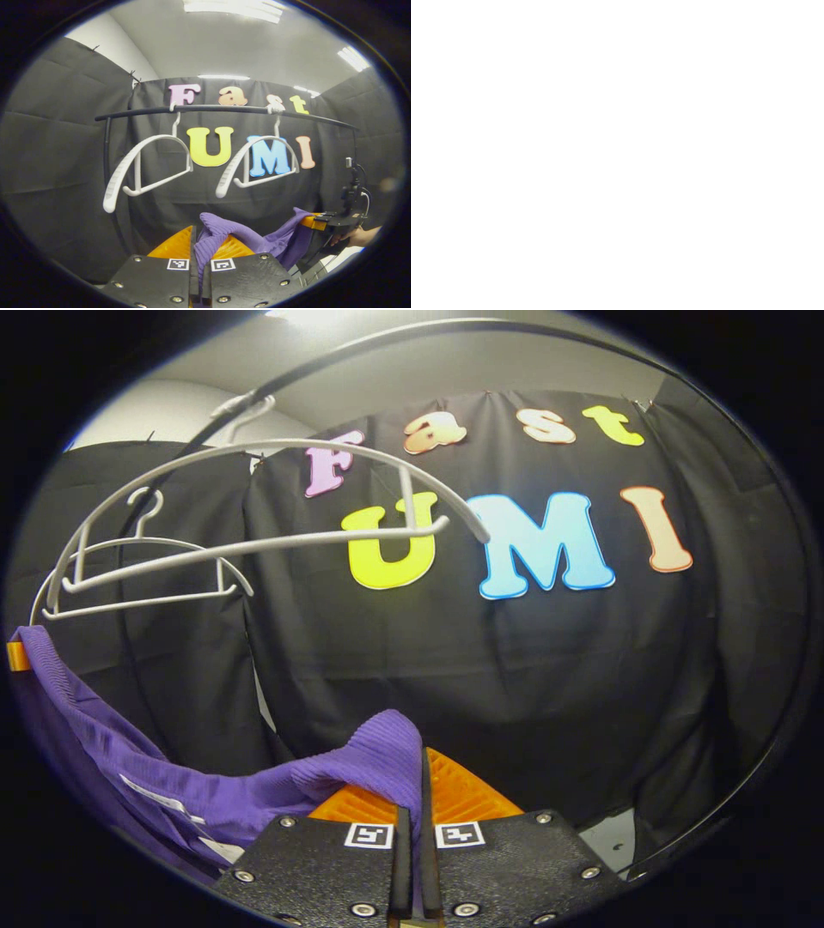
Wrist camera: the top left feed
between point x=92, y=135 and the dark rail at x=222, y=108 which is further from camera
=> Of the two, point x=92, y=135 and the dark rail at x=222, y=108, the farther is point x=92, y=135.
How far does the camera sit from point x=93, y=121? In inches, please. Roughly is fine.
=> Point x=93, y=121 appears at a camera distance of 27 in.
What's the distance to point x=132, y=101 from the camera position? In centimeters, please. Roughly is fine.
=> Along the camera's viewing axis, point x=132, y=101 is 106 cm out.
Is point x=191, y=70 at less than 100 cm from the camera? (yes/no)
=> no
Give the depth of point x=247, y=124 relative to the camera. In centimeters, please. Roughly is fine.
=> The z-distance from the camera to point x=247, y=124 is 100 cm.
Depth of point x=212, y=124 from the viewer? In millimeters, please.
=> Point x=212, y=124 has a depth from the camera of 1006 mm.
